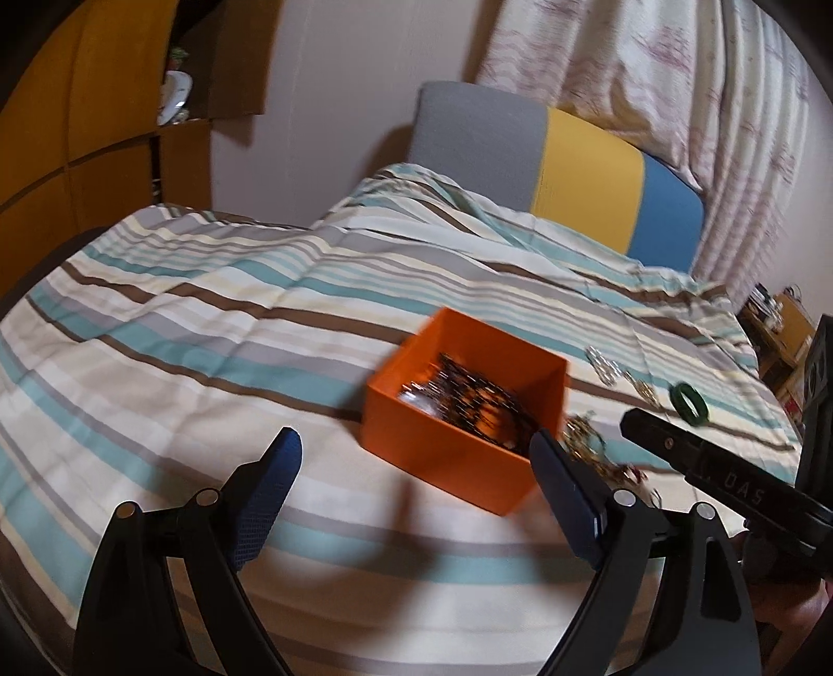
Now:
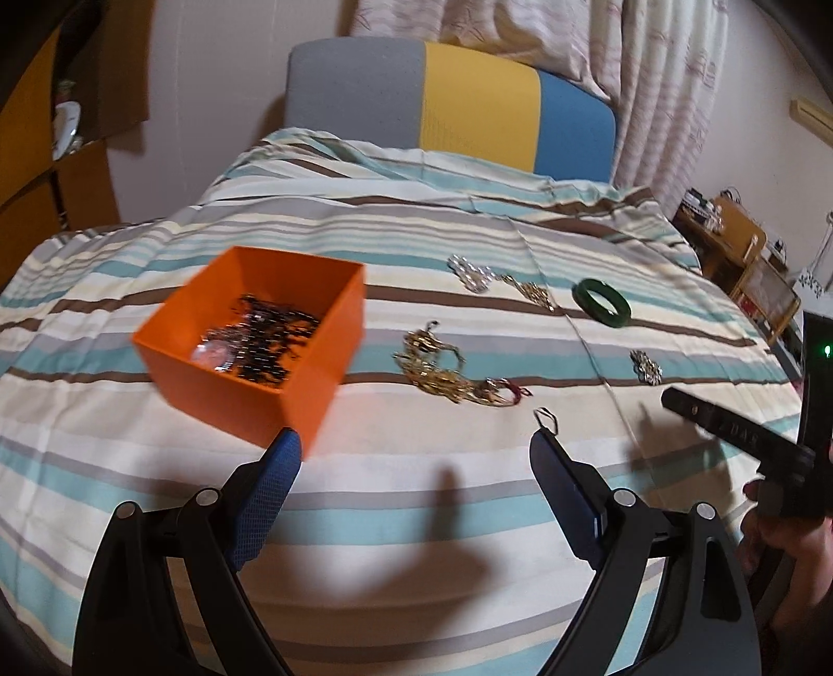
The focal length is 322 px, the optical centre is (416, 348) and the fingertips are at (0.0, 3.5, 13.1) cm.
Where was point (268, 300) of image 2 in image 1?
[461, 363]
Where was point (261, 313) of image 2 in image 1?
[456, 375]
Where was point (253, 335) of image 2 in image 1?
[453, 396]
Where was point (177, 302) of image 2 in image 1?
[407, 354]
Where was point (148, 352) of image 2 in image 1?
[379, 399]
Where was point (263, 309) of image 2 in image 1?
[457, 371]
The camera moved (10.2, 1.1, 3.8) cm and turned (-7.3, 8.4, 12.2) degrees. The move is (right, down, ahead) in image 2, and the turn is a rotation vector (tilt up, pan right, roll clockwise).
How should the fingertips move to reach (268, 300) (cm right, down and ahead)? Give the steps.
Match in image 1: (461, 363)
Lens distortion: too large to triangulate
Estimated depth ≈ 21.0 cm
Right of the camera ≈ -10.5 cm
Down from the camera ≈ -3.4 cm
Offset = (right, down, depth) - fingertips = (-10.5, -3.4, 21.0) - (0.0, 3.5, 13.1) = (-10.5, -6.9, 7.9) cm
Between the fingers? no
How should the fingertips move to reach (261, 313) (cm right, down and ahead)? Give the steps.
Match in image 1: (456, 375)
Lens distortion: too large to triangulate
Estimated depth ≈ 20.1 cm
Right of the camera ≈ -10.6 cm
Down from the camera ≈ -2.4 cm
Offset = (right, down, depth) - fingertips = (-10.6, -2.4, 20.1) - (0.0, 3.5, 13.1) = (-10.6, -5.9, 7.0) cm
Between the fingers? no
